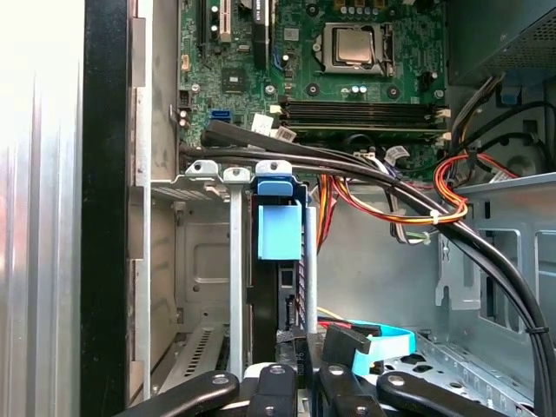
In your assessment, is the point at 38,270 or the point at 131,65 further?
the point at 38,270

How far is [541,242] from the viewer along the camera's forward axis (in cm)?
21.3

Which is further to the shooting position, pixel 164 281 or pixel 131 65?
pixel 164 281

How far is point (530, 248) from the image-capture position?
0.717 feet

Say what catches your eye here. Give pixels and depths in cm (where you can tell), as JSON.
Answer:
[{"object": "silver drive cage", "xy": [204, 261], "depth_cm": 31.4}, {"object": "disk", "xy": [274, 301], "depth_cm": 16.7}, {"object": "light blue flat cable", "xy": [382, 342]}, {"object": "motherboard", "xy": [347, 88], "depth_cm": 31.1}]

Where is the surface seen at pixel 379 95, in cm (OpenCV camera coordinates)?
(9.2, -10.8, 31.3)

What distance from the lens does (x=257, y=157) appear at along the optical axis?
23.5cm

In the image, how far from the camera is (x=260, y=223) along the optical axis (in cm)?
16.3

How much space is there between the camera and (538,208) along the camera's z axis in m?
0.214

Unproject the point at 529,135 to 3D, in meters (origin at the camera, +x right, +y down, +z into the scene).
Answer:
(0.242, -0.074, 0.327)

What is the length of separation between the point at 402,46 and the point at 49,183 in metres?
0.348

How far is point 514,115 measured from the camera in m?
0.328

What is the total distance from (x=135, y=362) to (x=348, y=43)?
29.7 centimetres

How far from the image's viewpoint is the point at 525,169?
329 mm

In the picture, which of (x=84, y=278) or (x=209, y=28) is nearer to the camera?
(x=84, y=278)

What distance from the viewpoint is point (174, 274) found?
0.983 ft

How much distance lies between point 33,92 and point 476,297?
42.4 cm

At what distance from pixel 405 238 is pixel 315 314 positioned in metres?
0.135
